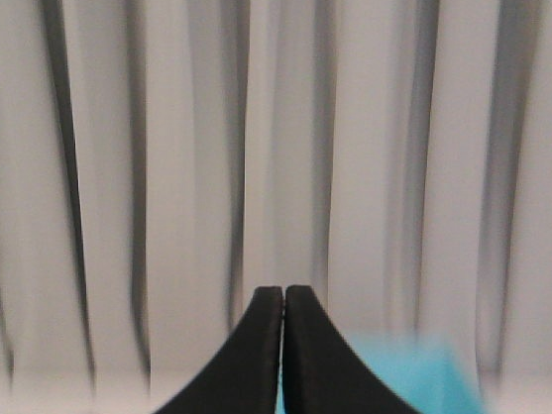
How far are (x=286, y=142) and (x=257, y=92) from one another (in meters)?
0.073

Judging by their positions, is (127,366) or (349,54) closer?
(349,54)

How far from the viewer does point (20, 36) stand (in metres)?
0.602

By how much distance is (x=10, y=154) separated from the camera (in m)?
0.638

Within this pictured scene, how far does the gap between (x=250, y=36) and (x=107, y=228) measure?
0.307 m

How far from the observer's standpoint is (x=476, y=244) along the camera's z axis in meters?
0.632

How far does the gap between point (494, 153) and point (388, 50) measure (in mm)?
198

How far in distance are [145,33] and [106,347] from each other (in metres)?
0.428

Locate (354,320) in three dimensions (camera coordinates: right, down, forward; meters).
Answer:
(0.106, 0.154, 0.663)

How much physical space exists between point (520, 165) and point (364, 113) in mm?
213

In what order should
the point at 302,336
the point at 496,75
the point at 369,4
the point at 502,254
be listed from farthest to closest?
the point at 502,254 > the point at 496,75 > the point at 369,4 > the point at 302,336

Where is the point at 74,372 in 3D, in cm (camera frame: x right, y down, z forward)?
(-28.7, 23.7, 70.9)

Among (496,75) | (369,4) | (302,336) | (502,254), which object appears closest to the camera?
(302,336)

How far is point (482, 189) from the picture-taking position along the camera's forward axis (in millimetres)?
618

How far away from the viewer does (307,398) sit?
0.233 ft

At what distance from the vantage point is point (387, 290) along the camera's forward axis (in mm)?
659

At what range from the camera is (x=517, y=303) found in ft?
2.134

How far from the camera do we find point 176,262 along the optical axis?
2.149ft

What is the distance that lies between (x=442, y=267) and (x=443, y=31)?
0.297m

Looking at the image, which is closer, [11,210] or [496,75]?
[496,75]

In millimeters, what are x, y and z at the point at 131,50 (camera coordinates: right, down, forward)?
(-184, -200, 626)

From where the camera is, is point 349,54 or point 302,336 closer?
point 302,336

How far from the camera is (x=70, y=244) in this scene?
668 millimetres
